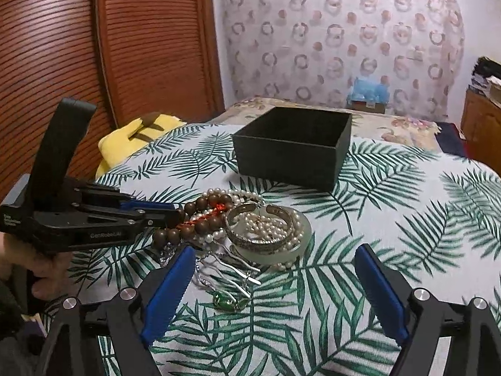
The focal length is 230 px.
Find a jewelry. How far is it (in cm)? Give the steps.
Position in the image: (275, 235)
Opposite edges: (225, 223), (293, 232)
Span in the image = √((293 - 225)² + (232 - 223)²) = 69 px
Actual span ≈ 6.0 cm
Depth = focal length × actual span / span in the image = 230 × 6.0 / 69 = 20.0 cm
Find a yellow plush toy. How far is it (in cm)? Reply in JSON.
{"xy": [130, 138], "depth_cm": 65.7}
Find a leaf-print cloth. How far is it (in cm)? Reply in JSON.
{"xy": [308, 349], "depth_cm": 12.3}
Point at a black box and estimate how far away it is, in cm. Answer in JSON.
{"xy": [299, 146], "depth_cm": 24.0}
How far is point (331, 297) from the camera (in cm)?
15.5
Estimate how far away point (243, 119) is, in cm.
124.1
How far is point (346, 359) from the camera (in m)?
0.113
